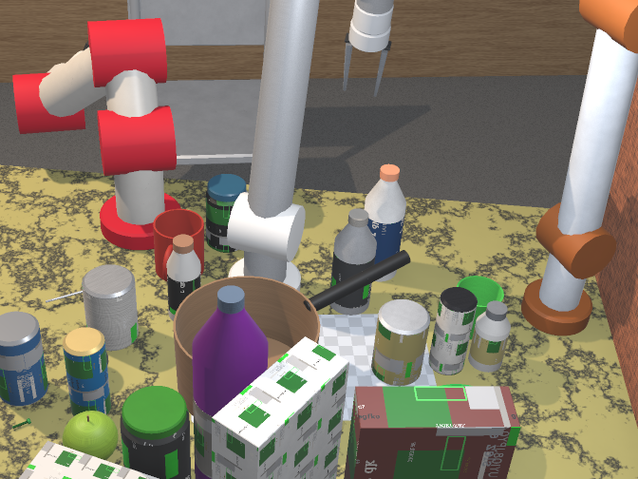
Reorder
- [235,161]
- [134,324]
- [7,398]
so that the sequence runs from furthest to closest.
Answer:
[235,161], [134,324], [7,398]

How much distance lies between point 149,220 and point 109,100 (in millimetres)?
210

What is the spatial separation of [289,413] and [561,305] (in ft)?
2.03

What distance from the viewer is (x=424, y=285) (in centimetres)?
159.9

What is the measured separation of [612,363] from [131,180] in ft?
2.65

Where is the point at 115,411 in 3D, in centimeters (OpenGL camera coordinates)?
(-28.0, -23.6, -134.6)

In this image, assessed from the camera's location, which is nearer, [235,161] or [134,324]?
[134,324]

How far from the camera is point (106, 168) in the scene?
1529 mm

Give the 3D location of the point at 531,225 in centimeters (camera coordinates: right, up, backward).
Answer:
(38.3, 2.5, -175.0)

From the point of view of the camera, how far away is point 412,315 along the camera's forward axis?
4.511 ft

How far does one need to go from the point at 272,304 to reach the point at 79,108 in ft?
1.72

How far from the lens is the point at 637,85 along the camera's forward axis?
1.50 metres

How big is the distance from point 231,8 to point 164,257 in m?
1.46

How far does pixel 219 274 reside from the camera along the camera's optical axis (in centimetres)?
158.9

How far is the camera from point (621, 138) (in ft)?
4.37

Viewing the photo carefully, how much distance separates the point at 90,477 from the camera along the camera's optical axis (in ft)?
3.84

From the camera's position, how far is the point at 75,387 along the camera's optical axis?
1.28m

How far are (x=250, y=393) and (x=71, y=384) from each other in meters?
0.33

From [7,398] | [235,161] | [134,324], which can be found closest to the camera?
[7,398]

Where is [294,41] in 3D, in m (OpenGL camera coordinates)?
(-0.033, 0.270, -1.332)

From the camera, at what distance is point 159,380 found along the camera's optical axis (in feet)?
4.58
